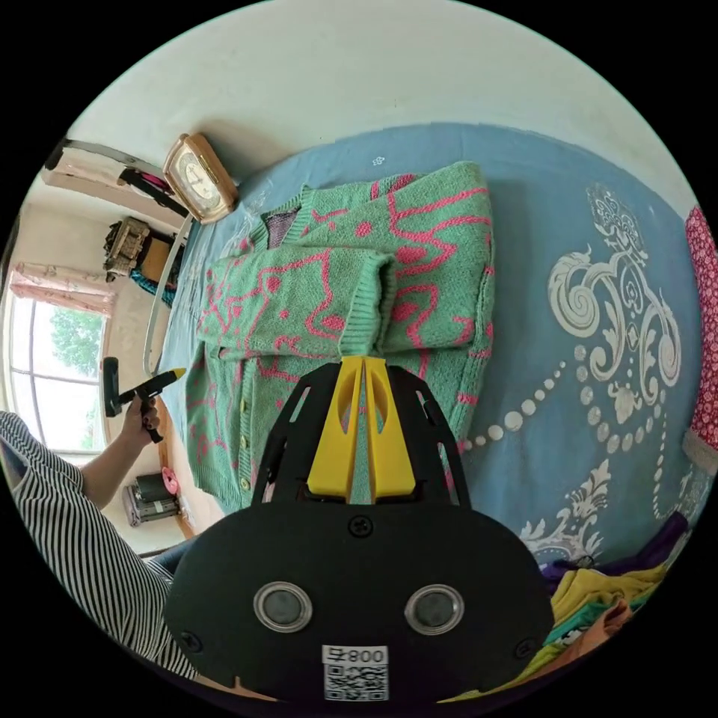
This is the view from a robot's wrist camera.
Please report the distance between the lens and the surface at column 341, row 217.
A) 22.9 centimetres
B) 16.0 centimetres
A
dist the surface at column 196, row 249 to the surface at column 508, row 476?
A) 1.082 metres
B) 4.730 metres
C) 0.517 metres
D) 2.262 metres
A
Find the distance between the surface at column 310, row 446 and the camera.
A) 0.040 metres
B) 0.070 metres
B
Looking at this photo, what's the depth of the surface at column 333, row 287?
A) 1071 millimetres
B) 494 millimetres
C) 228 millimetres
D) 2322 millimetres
C
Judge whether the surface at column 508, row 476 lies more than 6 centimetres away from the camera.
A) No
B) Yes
B
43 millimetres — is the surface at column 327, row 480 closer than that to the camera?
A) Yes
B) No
B
